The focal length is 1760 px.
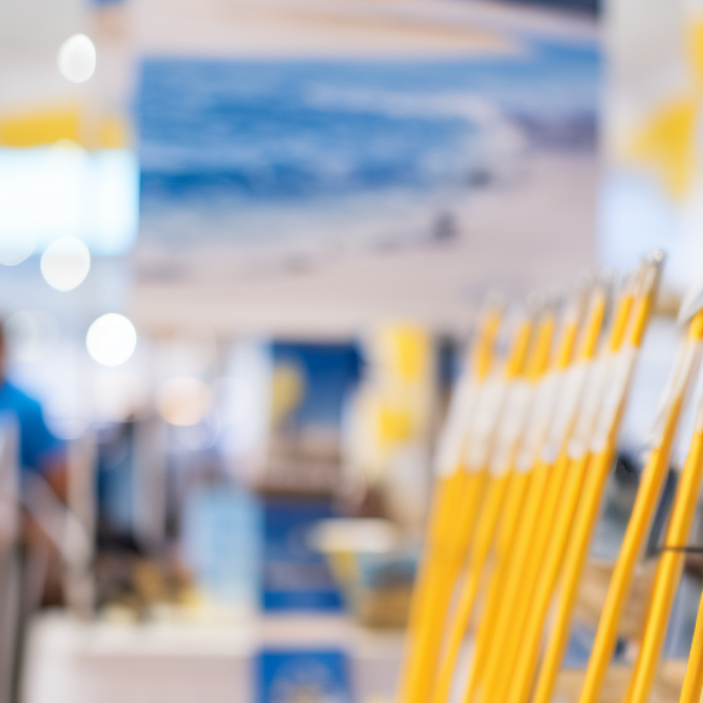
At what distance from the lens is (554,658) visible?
2050 mm

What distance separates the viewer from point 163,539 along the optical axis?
7674 millimetres

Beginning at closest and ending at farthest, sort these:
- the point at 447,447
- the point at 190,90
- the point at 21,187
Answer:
the point at 447,447 → the point at 190,90 → the point at 21,187

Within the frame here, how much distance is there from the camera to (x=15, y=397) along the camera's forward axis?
5177mm

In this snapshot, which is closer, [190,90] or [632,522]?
[632,522]

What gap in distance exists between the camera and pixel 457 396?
9.09ft

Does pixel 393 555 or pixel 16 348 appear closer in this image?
pixel 393 555

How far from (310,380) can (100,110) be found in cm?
143

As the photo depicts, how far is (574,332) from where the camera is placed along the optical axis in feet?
7.51

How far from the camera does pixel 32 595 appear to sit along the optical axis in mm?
5022

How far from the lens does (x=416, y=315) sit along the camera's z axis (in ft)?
12.2

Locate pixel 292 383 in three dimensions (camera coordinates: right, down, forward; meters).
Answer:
(-0.14, 0.08, 4.27)

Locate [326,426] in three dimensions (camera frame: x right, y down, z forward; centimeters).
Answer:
(-6, 18, 417)

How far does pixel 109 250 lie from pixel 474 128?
26.4 ft

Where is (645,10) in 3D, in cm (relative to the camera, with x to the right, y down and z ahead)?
(162, -187, 977)

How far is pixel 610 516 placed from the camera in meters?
2.29

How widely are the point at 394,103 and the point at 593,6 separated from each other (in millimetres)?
470

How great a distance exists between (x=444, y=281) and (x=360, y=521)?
1248 millimetres

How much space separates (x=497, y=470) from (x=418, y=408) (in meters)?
6.37

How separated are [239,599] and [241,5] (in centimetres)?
184

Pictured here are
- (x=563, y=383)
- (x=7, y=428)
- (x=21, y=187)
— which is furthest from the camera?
(x=21, y=187)

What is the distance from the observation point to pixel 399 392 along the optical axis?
9266 millimetres

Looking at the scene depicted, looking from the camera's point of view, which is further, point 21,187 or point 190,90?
point 21,187
